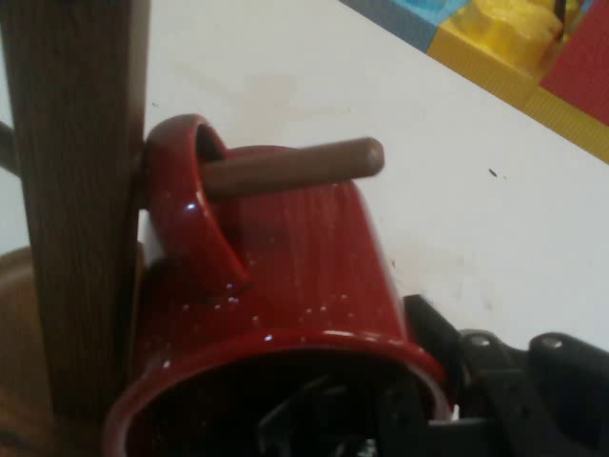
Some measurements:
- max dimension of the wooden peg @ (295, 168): 4.4 cm
